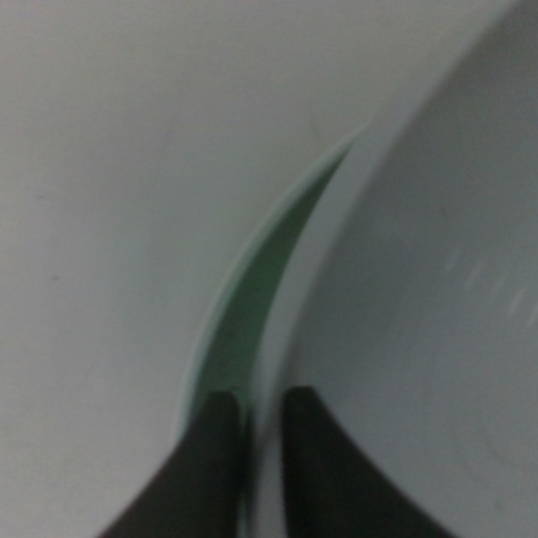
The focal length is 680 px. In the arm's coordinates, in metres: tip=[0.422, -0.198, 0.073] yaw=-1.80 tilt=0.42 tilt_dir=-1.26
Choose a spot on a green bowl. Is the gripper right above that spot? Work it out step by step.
Green bowl: at (248, 292)
Where the gripper would land: (182, 368)
Offset right in the picture ≈ 0.016 m
Offset up in the picture ≈ 0.018 m
Picture right, in the arm's axes = (cos(yaw), sin(yaw)) = (cos(-1.80), sin(-1.80)) = (-0.227, -0.974)
Picture up, in the arm's axes = (-sin(yaw), cos(yaw)) = (0.974, -0.227)
Move = offset right × picture right + offset up × picture up = 0.016 × (-0.227, -0.974) + 0.018 × (0.974, -0.227) = (0.014, -0.020) m
New position = tip + move = (0.422, -0.198) + (0.014, -0.020) = (0.436, -0.218) m
Length of the move = √(0.014² + (-0.020)²) = 0.024 m
Lined up (within 0.02 m)? 0.024 ≥ 0.02, so no
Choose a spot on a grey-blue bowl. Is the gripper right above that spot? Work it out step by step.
Grey-blue bowl: at (510, 299)
Where the gripper would land: (182, 368)
Offset right in the picture ≈ 0.073 m
Offset up in the picture ≈ 0.015 m
Picture right, in the arm's axes = (cos(yaw), sin(yaw)) = (cos(-1.80), sin(-1.80)) = (-0.227, -0.974)
Picture up, in the arm's axes = (-sin(yaw), cos(yaw)) = (0.974, -0.227)
Move = offset right × picture right + offset up × picture up = 0.073 × (-0.227, -0.974) + 0.015 × (0.974, -0.227) = (-0.002, -0.075) m
New position = tip + move = (0.422, -0.198) + (-0.002, -0.075) = (0.420, -0.273) m
Length of the move = √((-0.002)² + (-0.075)²) = 0.075 m
Lined up (within 0.02 m)? 0.075 ≥ 0.02, so no
